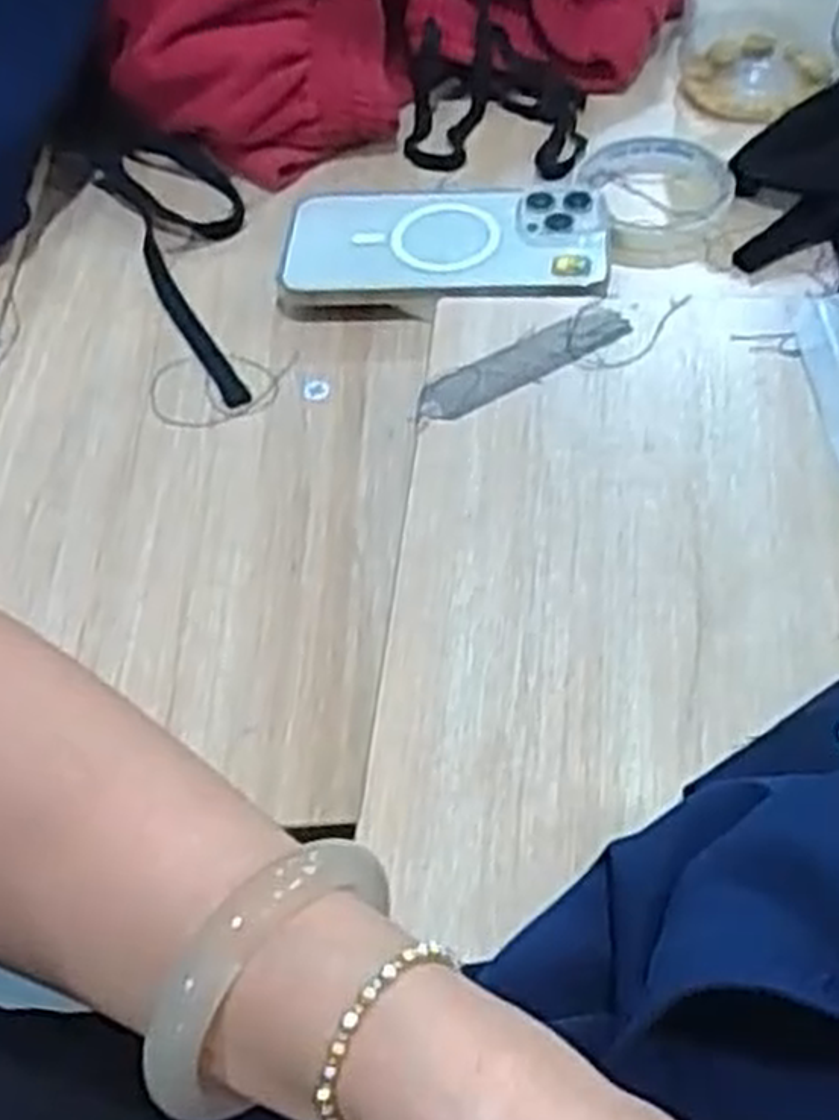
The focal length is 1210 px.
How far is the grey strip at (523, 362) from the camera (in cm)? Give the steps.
Endpoints: (417, 414), (625, 315)
Physical size: about 9.8 cm
Size in the image = sqrt((625 - 417)^2 + (414 - 315)^2) = 230 px
Depth = focal length * physical size / size in the image = 1210 * 9.8 / 230 = 51.6 cm
